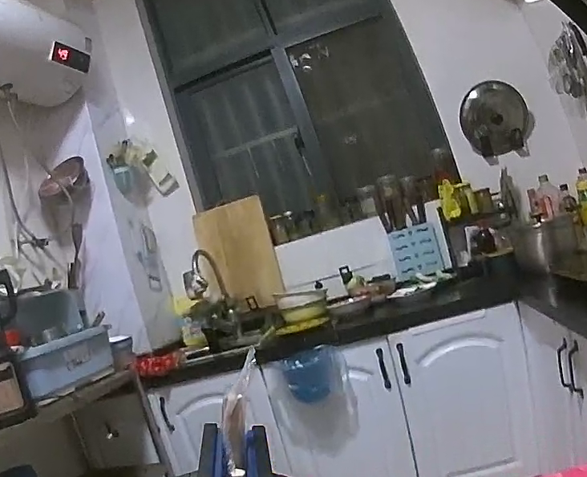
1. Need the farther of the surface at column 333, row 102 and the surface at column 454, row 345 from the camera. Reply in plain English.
As for the surface at column 333, row 102 and the surface at column 454, row 345, the farther away is the surface at column 333, row 102.
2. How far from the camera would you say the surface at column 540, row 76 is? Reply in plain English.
The distance between the lens and the surface at column 540, row 76 is 1.79 metres.
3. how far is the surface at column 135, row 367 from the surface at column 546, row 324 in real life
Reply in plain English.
The distance separating the surface at column 546, row 324 and the surface at column 135, row 367 is roughly 1.28 metres.
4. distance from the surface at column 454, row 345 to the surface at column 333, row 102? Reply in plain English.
As the crow flies, the surface at column 454, row 345 to the surface at column 333, row 102 is 1.23 metres.
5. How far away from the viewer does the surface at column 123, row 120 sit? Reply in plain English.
As far as I can tell, the surface at column 123, row 120 is 2.20 metres from the camera.
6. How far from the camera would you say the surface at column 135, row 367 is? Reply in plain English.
The distance between the lens and the surface at column 135, row 367 is 1.57 metres.
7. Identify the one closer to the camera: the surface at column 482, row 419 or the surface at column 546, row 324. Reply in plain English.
Comparing how far the surface at column 482, row 419 and the surface at column 546, row 324 are from the camera, the nearer is the surface at column 546, row 324.
